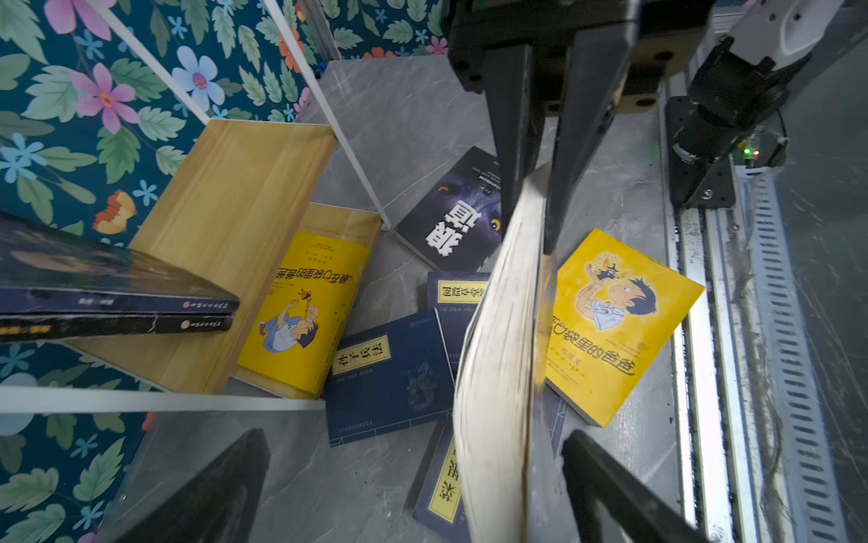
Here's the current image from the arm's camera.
Compared with the jaws, the navy book seen at (390,385) is off to the left.
The TCP must translate sideways to align with the yellow label seen at (372,351), by 67mm to the left.
Along the tool axis, the navy book seen at (390,385) sits beyond the tool tip by 237mm.
